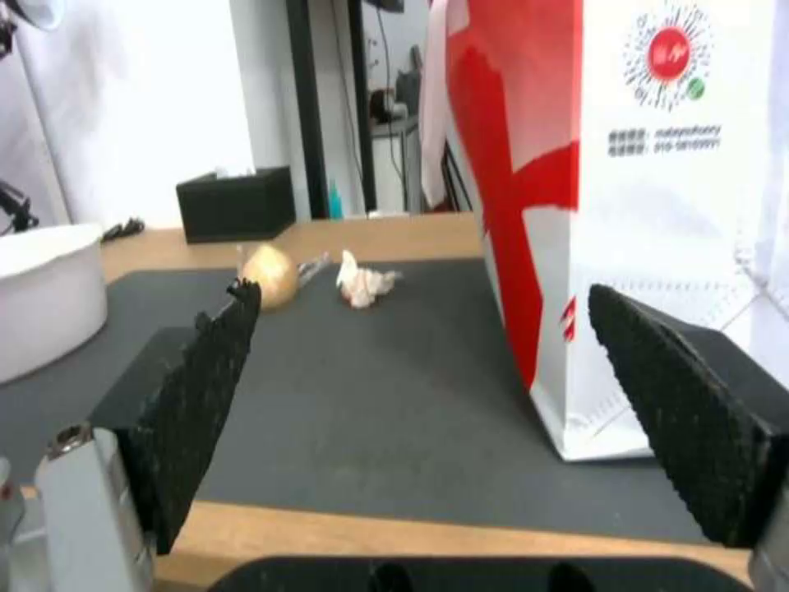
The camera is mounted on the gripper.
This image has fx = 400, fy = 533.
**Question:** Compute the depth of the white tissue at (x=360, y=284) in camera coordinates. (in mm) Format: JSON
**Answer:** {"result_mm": 504}

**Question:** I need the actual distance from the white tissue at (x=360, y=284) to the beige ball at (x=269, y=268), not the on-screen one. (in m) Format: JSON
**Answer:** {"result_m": 0.12}

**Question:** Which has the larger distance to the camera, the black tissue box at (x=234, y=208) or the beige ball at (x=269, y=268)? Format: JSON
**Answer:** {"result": "black tissue box"}

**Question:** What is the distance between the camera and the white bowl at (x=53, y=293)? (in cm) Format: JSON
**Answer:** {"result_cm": 45}

